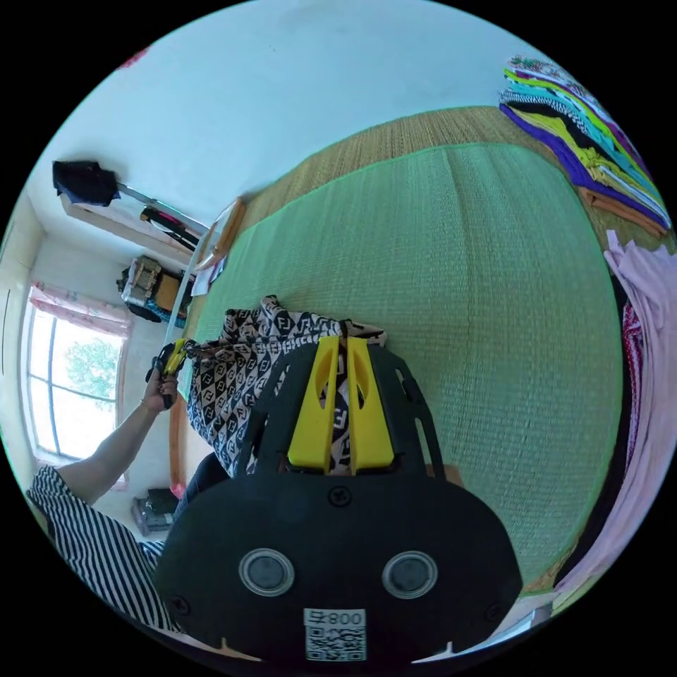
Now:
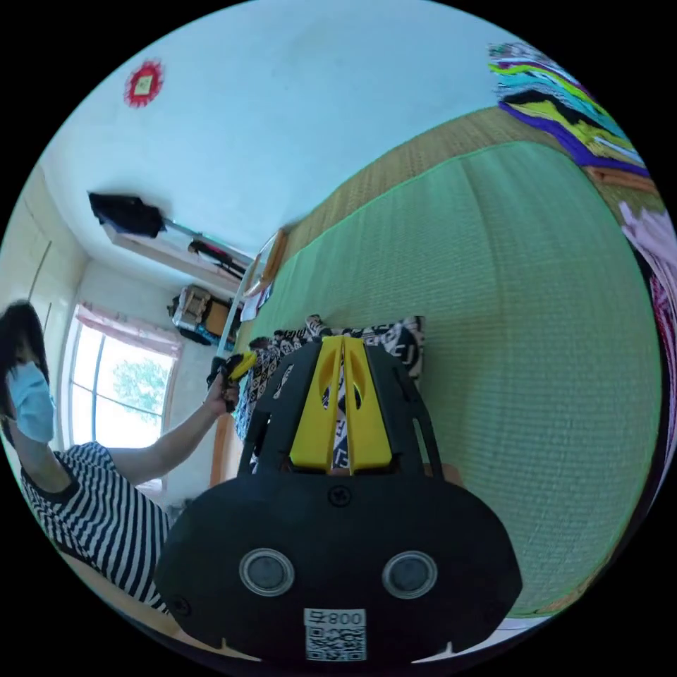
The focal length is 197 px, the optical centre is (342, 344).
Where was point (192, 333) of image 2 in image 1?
[142, 309]
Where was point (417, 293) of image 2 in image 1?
[382, 281]
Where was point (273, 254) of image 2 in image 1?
[229, 225]
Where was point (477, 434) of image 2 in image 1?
[438, 428]
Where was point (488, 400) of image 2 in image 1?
[449, 397]
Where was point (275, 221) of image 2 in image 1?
[235, 189]
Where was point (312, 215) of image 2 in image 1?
[276, 185]
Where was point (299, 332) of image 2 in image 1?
[253, 313]
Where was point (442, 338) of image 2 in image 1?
[406, 332]
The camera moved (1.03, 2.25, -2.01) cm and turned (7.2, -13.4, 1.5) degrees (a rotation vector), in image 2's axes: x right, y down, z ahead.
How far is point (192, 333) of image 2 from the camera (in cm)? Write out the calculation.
In image 1: (142, 309)
Lens distortion: too large to triangulate
Depth: about 298.2 cm
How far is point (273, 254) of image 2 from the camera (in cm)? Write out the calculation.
In image 1: (229, 225)
Lens distortion: too large to triangulate
Depth: about 111.9 cm
